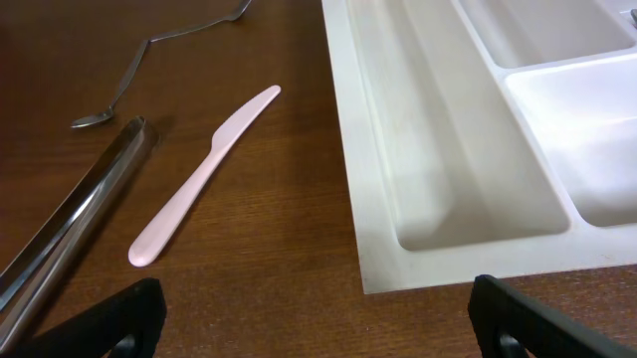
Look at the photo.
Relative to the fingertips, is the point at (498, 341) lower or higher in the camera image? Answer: lower
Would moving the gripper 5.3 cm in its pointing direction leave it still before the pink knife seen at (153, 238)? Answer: yes
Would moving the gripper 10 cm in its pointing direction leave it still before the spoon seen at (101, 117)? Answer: yes
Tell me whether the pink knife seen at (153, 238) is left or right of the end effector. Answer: left
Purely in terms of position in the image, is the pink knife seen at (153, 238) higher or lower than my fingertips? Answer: higher
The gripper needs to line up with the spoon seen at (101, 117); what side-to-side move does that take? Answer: left: 20 cm
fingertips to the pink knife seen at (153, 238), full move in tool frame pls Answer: left: 11 cm, down: 6 cm, forward: 11 cm
